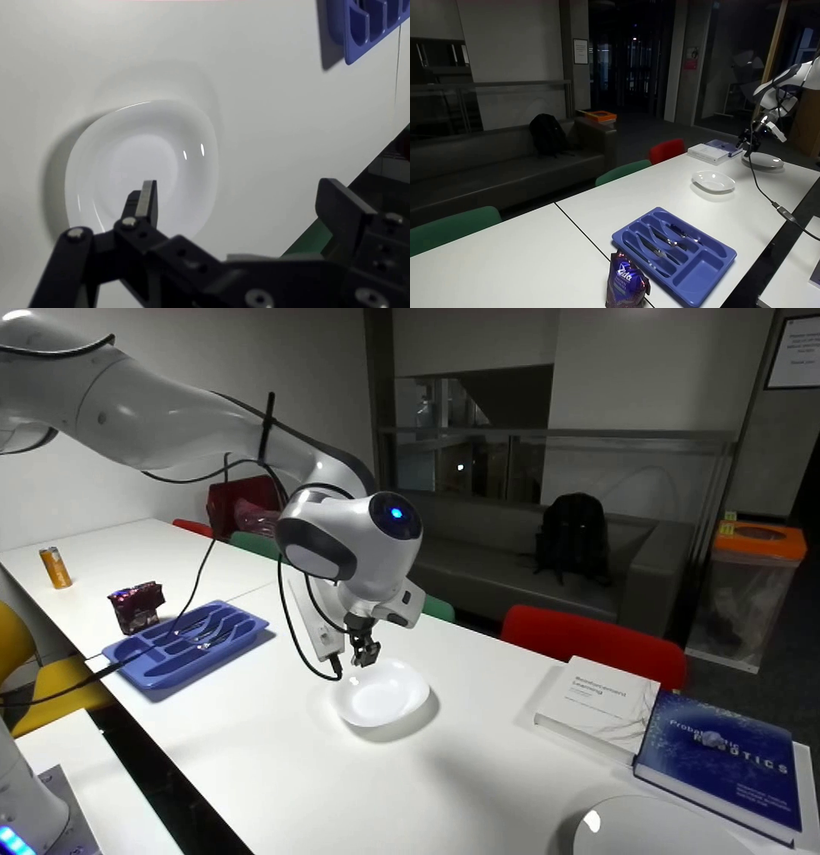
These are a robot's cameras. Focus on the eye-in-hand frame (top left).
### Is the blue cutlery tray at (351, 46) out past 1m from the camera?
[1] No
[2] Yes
[1] No

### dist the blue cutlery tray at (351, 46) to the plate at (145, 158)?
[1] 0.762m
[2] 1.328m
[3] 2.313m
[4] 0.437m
[4] 0.437m

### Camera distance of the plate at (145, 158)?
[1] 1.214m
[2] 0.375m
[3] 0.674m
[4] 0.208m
[2] 0.375m

